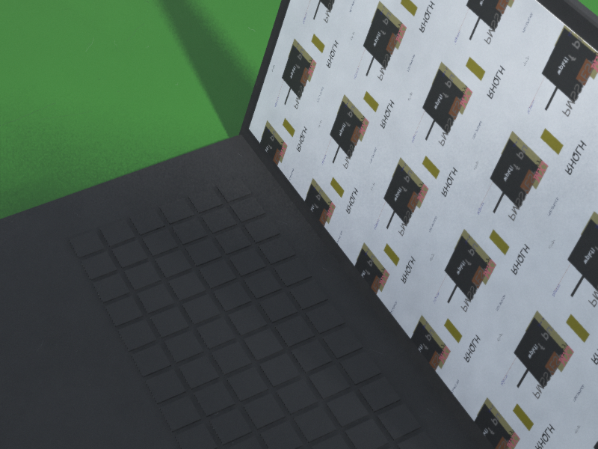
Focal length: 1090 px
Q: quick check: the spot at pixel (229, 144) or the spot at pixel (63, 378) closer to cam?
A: The spot at pixel (63, 378) is closer to the camera.
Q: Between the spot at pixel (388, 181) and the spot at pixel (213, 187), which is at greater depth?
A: I'd go with the spot at pixel (213, 187).
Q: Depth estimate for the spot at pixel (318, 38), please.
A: About 0.618m from the camera.
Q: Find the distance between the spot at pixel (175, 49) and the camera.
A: About 0.782m.
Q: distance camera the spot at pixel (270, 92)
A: Somewhere near 0.665m.
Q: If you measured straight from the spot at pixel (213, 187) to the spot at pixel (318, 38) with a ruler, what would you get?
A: It comes to 0.115m.
